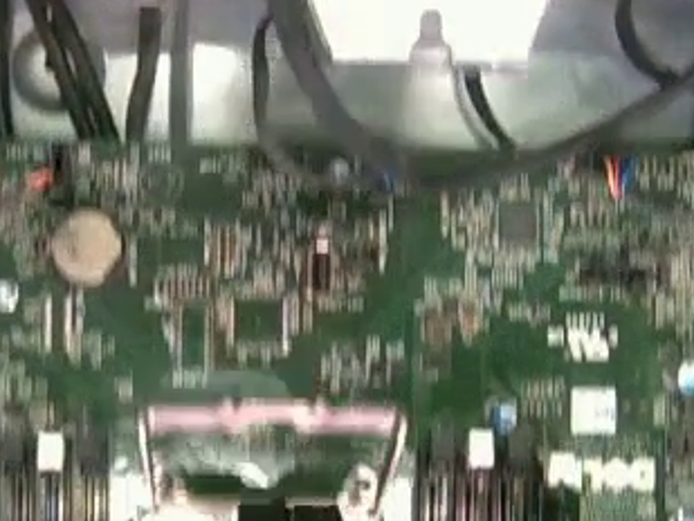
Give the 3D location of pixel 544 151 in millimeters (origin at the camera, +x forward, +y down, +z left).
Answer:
(259, -31, -56)

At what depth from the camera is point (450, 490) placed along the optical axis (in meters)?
0.264

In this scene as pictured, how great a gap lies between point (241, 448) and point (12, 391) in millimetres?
68

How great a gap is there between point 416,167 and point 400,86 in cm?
2.9

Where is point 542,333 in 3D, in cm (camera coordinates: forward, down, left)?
(26.8, 2.1, -5.6)

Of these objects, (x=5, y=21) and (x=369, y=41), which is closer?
(x=369, y=41)

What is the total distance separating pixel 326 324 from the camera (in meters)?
0.260

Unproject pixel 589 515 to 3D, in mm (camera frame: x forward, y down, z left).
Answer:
(272, 74, -69)

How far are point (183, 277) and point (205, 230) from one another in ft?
0.049

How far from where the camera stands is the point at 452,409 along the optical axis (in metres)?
0.266

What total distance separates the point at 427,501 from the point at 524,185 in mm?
96

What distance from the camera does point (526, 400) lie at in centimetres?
26.9

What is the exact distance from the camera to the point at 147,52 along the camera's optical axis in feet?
0.867

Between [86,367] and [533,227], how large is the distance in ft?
0.446

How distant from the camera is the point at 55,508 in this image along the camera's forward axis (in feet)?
0.821

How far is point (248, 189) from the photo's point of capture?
0.839ft

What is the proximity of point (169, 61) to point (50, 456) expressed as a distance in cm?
12.1

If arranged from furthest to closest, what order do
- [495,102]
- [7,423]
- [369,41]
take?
1. [495,102]
2. [7,423]
3. [369,41]

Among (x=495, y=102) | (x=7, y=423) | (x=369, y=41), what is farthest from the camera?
(x=495, y=102)

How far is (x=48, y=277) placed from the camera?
0.817ft

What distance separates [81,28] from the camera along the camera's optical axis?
0.264 m

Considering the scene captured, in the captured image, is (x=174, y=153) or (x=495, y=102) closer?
(x=174, y=153)
